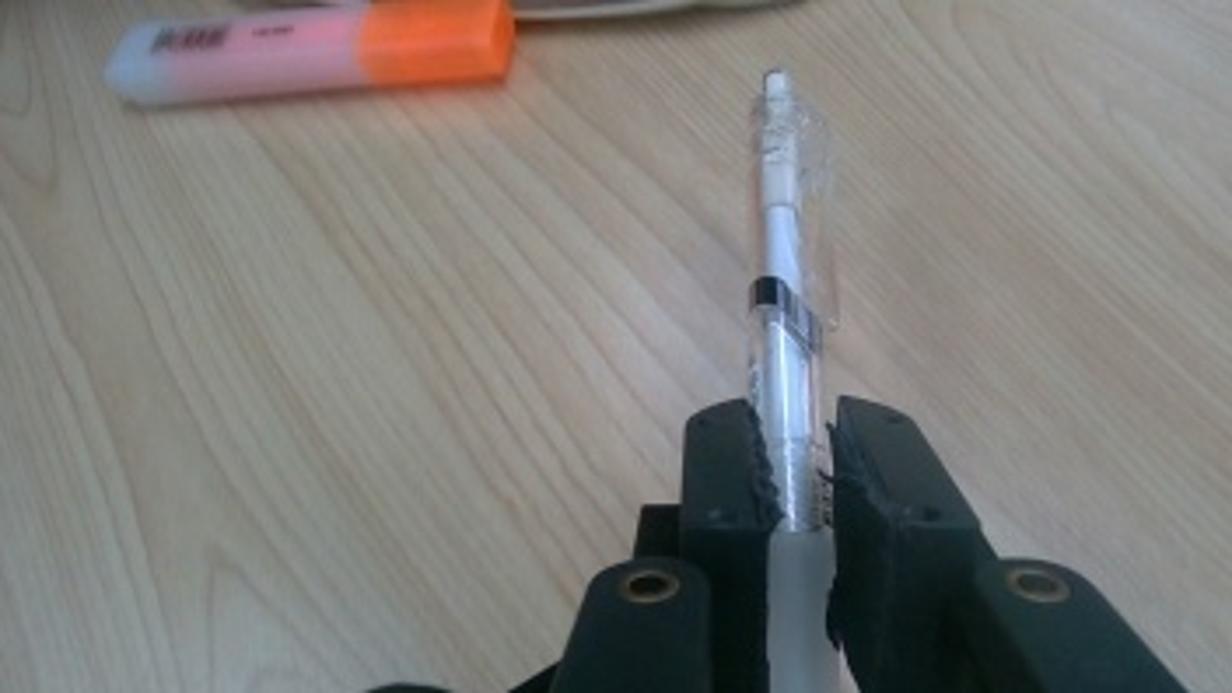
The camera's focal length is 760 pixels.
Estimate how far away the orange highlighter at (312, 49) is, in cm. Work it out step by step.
Physical span ≈ 11.9 cm
Endpoints: (109, 65), (514, 34)
Span in the image = √((514 - 109)² + (65 - 34)²) = 406 px
Depth = focal length · physical span / span in the image = 760 · 11.9 / 406 = 22.3 cm
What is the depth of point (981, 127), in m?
0.19
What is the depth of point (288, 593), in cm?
15.5
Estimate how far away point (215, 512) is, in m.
0.17
